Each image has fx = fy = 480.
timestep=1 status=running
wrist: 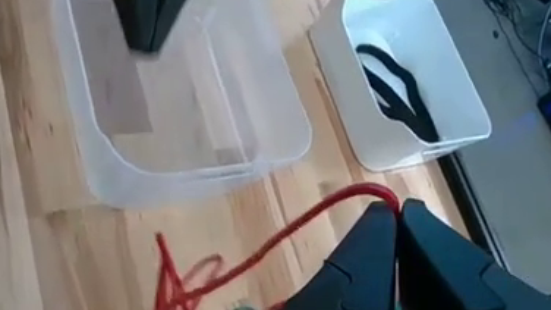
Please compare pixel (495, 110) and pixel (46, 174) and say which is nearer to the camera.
pixel (46, 174)

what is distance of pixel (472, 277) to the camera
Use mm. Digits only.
65

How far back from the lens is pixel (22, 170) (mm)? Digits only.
324

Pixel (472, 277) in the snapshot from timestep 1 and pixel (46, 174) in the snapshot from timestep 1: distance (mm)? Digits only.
315

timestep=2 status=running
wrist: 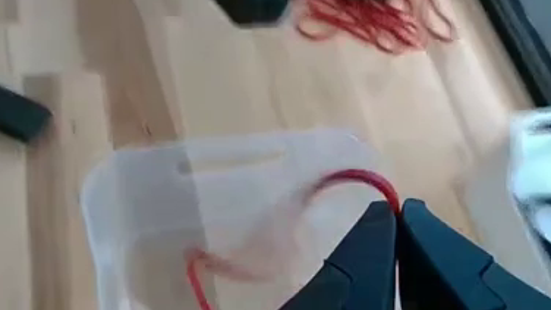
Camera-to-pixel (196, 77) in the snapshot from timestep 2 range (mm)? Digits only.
346

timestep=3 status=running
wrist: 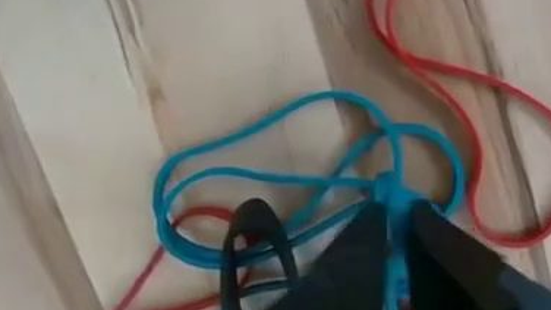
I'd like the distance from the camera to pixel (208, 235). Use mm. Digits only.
139

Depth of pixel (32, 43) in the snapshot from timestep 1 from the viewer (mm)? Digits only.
362

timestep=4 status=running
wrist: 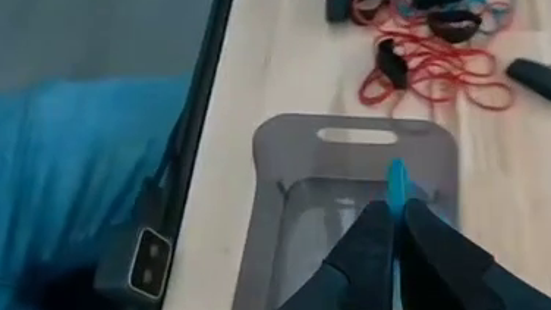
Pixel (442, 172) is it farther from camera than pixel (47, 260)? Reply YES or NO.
NO.

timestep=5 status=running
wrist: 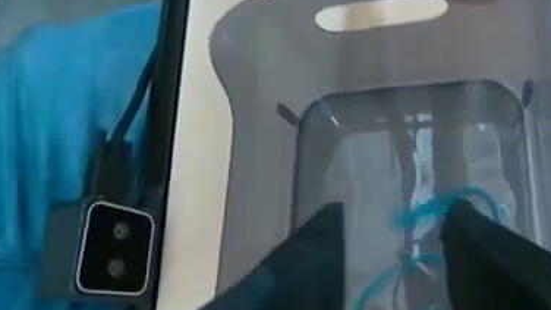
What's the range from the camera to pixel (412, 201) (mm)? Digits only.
227

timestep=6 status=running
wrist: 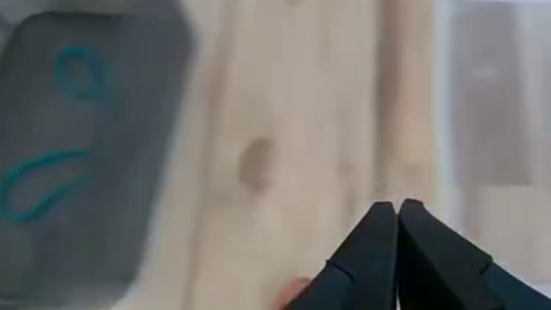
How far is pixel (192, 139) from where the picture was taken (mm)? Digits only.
283

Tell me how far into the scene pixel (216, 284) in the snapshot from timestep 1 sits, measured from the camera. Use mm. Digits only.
352

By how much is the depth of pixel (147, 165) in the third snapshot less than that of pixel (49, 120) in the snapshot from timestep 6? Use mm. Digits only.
164

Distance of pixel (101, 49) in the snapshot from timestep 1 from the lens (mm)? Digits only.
387

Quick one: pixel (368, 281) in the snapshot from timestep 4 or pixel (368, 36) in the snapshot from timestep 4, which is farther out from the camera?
pixel (368, 36) in the snapshot from timestep 4

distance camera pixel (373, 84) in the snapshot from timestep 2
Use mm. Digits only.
384

